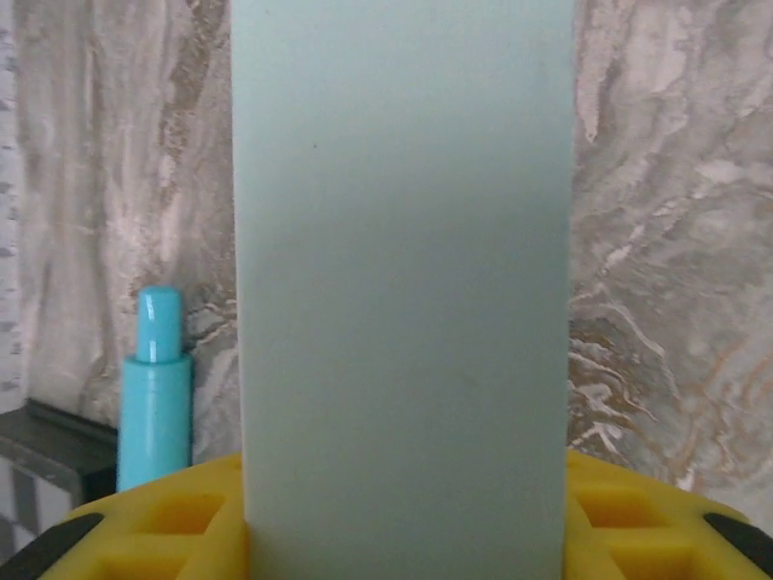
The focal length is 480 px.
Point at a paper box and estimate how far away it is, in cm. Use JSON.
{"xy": [405, 278], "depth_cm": 5.9}
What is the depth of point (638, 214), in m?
0.13
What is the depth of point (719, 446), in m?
0.12
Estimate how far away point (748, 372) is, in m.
0.12
